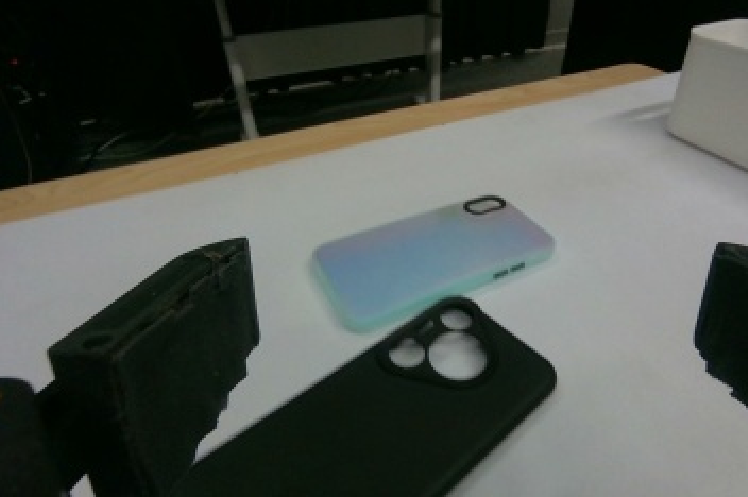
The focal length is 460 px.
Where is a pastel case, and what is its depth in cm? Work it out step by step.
Pixel: (434, 260)
Edges: (325, 295), (533, 221)
Apparent span = sqrt((533 - 325)**2 + (295 - 221)**2) = 221 px
True span ~ 14.8 cm
Depth = focal length * true span / apparent span = 460 * 14.8 / 221 = 30.8 cm
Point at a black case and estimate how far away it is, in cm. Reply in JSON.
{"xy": [409, 410], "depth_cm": 20.5}
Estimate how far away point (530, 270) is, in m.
0.294
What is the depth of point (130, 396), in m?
0.058
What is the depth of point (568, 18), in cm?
255.6
